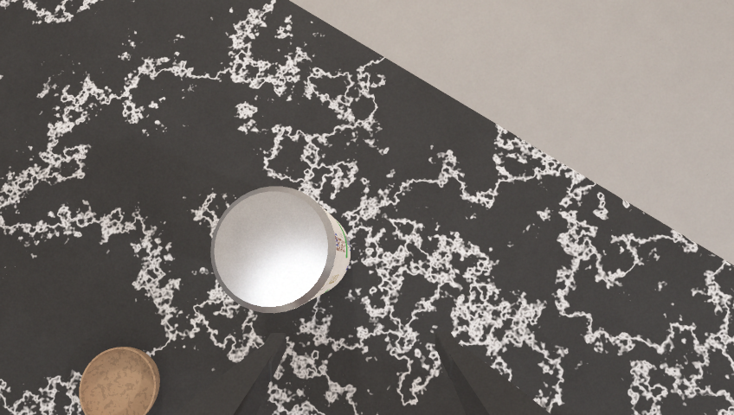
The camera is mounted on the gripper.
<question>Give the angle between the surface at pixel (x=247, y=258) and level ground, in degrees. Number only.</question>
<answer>0</answer>
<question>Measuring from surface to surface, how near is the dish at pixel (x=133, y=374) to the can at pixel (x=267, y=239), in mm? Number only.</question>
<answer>116</answer>
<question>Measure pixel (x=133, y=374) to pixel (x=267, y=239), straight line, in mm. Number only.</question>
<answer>207</answer>
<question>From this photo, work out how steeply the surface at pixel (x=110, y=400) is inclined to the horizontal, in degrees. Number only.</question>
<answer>0</answer>
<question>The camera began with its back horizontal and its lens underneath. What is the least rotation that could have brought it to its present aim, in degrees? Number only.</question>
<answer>9</answer>
